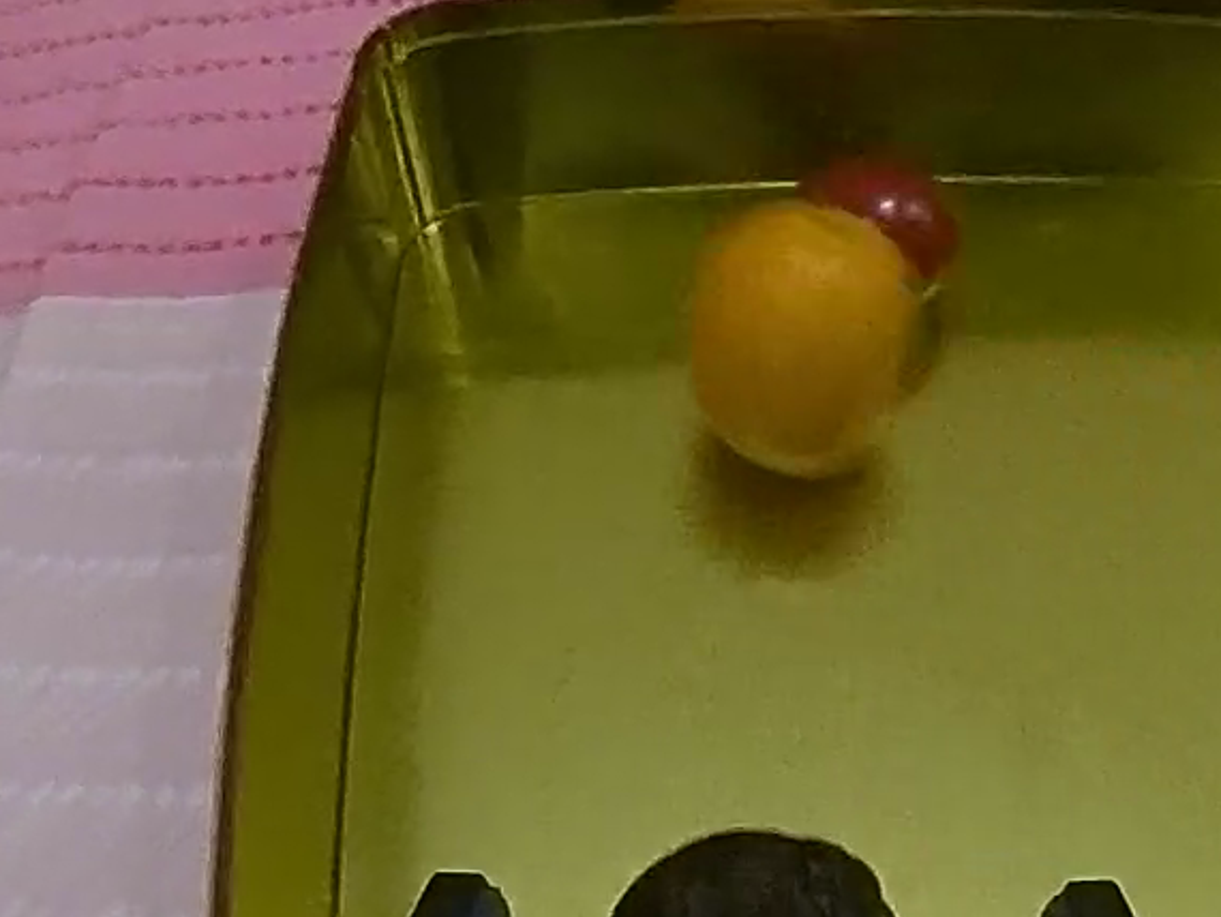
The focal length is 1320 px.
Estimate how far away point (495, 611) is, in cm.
19.8
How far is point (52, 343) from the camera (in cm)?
22.5
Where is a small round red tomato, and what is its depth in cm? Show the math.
Location: (885, 191)
Endpoints: (833, 161), (956, 251)
Apparent span = sqrt((956 - 833)**2 + (251 - 161)**2) = 152 px
Real span ~ 2.6 cm
Depth = focal length * real span / apparent span = 1320 * 2.6 / 152 = 22.6 cm
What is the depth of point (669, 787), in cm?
18.4
